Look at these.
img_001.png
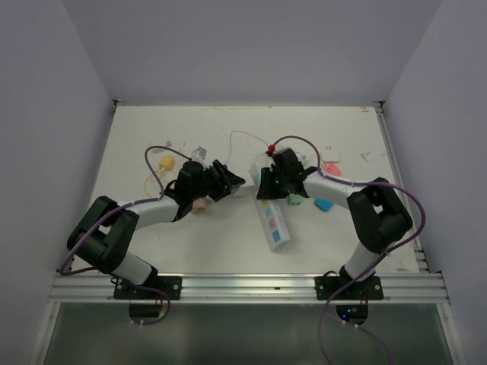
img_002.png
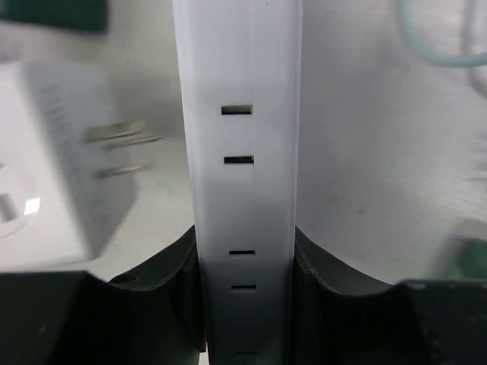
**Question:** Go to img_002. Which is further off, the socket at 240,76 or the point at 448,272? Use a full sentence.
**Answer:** When the socket at 240,76 and the point at 448,272 are compared by camera distance, the farther is the point at 448,272.

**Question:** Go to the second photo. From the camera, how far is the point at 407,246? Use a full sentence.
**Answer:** The distance from the camera to the point at 407,246 is 14.4cm.

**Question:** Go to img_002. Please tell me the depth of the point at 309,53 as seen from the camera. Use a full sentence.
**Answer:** Measured from the camera, the point at 309,53 is 13.1cm away.

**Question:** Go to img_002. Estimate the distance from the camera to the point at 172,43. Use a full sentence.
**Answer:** The camera is separated from the point at 172,43 by 15.6cm.

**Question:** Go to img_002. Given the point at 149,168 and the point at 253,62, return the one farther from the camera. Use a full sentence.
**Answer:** Between the point at 253,62 and the point at 149,168, the one that lies farther from the camera is the point at 149,168.

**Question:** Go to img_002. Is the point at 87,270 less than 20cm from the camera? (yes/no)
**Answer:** No

